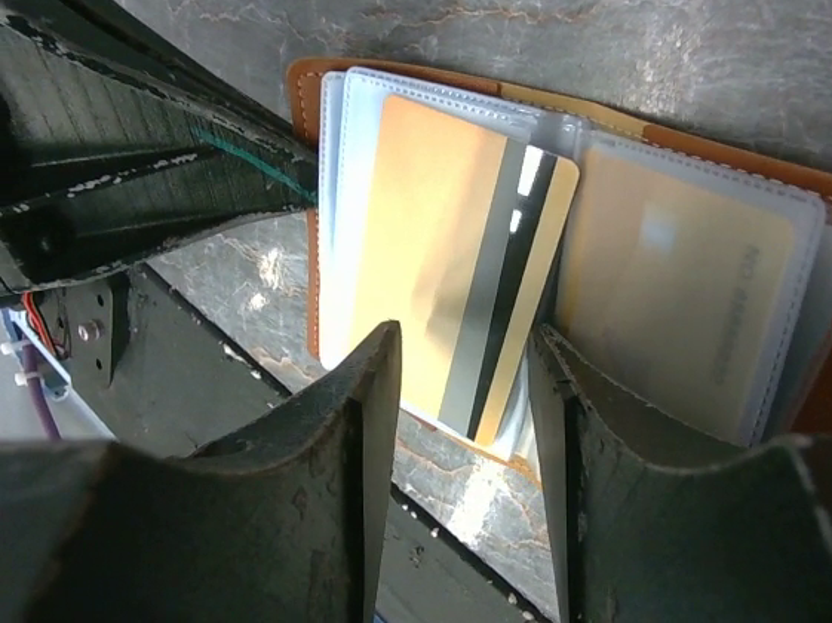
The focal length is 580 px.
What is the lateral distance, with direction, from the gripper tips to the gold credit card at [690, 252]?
43 millimetres to the right.
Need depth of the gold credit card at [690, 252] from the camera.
110 millimetres.
